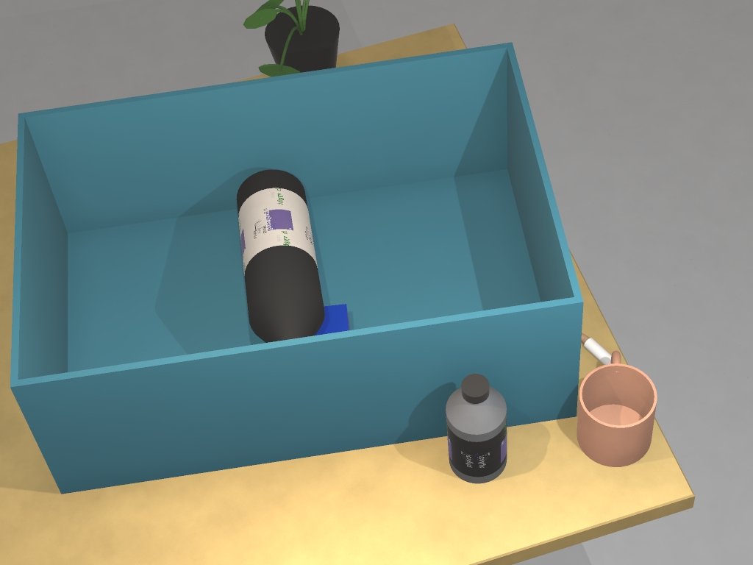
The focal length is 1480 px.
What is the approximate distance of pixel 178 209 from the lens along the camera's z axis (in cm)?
192.8

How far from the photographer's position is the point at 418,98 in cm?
182.7

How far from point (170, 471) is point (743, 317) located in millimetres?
1385

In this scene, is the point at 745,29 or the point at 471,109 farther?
the point at 745,29

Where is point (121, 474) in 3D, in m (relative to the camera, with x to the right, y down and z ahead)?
(-0.290, 0.218, 1.680)

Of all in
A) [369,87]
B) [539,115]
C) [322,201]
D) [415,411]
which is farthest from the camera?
[539,115]

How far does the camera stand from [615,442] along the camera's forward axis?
1.62 meters

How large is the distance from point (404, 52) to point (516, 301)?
473 millimetres

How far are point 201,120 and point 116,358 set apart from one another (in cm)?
30.9

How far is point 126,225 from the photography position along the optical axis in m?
1.94

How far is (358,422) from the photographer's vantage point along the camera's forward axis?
166.1 centimetres

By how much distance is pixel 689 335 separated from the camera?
270.6cm

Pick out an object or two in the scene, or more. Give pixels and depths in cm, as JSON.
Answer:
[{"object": "bottle", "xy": [476, 430], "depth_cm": 158.3}]

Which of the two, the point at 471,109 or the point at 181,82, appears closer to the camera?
the point at 471,109

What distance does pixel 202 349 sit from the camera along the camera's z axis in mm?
1805

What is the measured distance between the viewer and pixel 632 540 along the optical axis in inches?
96.86

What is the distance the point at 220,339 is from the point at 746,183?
4.804 ft

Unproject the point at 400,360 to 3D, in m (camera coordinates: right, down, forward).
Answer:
(0.025, 0.083, 1.576)
